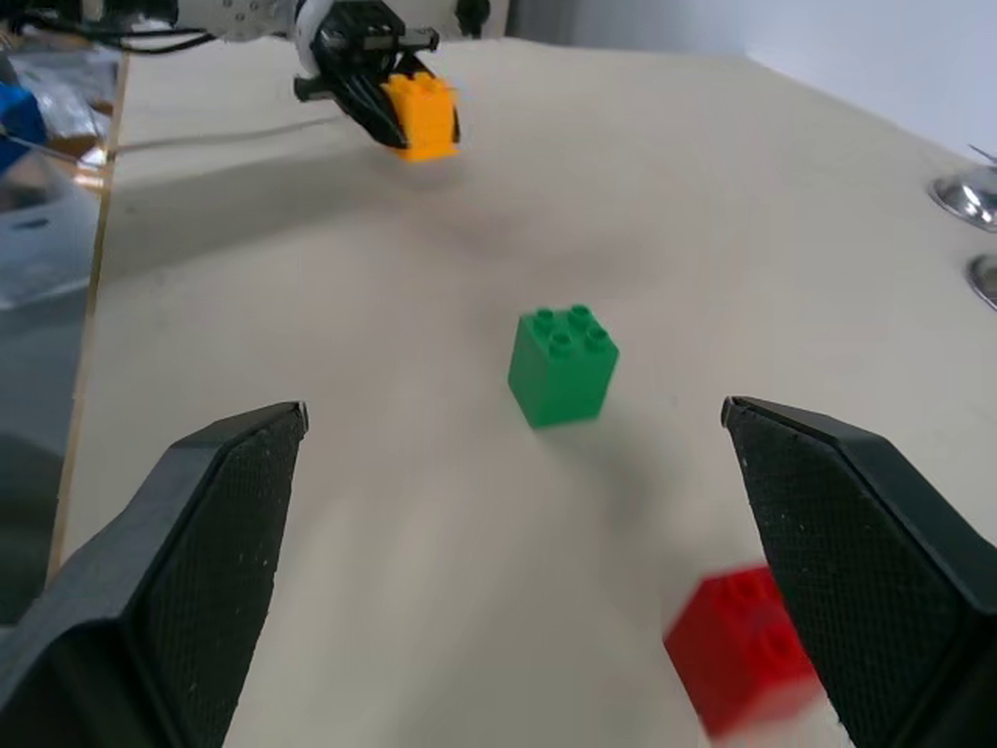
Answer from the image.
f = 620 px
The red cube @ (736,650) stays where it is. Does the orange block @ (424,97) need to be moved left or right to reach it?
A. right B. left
A.

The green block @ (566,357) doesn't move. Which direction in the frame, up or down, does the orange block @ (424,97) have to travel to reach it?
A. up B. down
B.

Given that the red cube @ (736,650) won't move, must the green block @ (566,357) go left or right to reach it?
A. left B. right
B.

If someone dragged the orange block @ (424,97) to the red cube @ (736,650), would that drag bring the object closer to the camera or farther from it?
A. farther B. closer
B.

